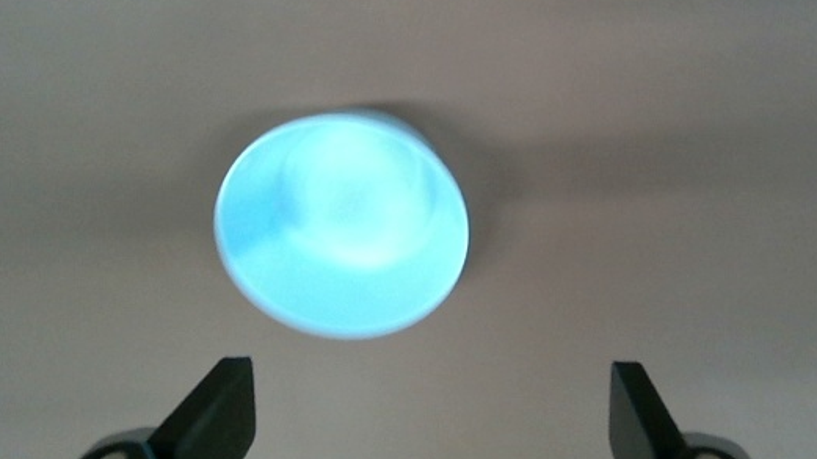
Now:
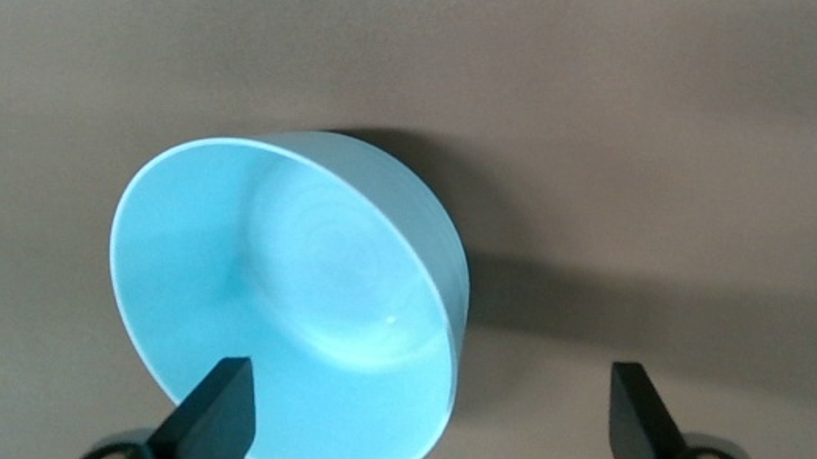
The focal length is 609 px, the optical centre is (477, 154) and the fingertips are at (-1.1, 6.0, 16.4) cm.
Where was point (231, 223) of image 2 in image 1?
[271, 185]
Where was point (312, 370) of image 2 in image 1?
[335, 275]
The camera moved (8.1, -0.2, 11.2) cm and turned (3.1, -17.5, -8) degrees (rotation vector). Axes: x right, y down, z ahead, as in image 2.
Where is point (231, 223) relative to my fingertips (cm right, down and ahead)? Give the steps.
Match in image 1: (271, 185)
Lens distortion: small
Corrected for the turn = (271, 185) rotated by (-3.1, 17.5, 8) degrees = (459, 201)
Shift in x = 459 − 231 = 228 px
Pixels from centre = 459 − 477 = -18 px
Depth = (focal length × move right − pixels from centre × move ahead) ÷ shift = (609 × 8.1 − (-18) × 11.2) ÷ 228 = (4932.9 − (-201.6)) ÷ 228 = 5134.5 ÷ 228 = 22.5 cm
Right of the camera = (x − centre x) × depth ÷ focal length = (231 − 477) × 22.5 ÷ 609 = -9.1 cm
Down from the camera = (y − centre y) × depth ÷ focal length = (223 − 154) × 22.5 ÷ 609 = 2.5 cm
Offset = (right, down, depth) − fingertips = (-9.1, 2.5, 22.5) − (-1.1, 6.0, 16.4) = (-8.0, -3.5, 6.1) cm
Would closing now pinch that exact spot? no
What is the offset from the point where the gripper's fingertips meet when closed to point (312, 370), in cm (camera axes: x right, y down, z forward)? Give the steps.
Match in image 1: (335, 275)
Lens distortion: small
Corrected for the turn = (335, 275) rotated by (-3.1, 17.5, 8) degrees = (505, 298)
Shift in x = 505 − 312 = 193 px
Pixels from centre = 505 − 477 = 28 px
Depth = (focal length × move right − pixels from centre × move ahead) ÷ shift = (609 × 8.1 − 28 × 11.2) ÷ 193 = (4932.9 − 313.6) ÷ 193 = 4619.3 ÷ 193 = 23.9 cm
Right of the camera = (x − centre x) × depth ÷ focal length = (312 − 477) × 23.9 ÷ 609 = -6.5 cm
Down from the camera = (y − centre y) × depth ÷ focal length = (370 − 154) × 23.9 ÷ 609 = 8.5 cm
Offset = (right, down, depth) − fingertips = (-6.5, 8.5, 23.9) − (-1.1, 6.0, 16.4) = (-5.4, 2.5, 7.5) cm
Would closing now pinch that exact spot? no
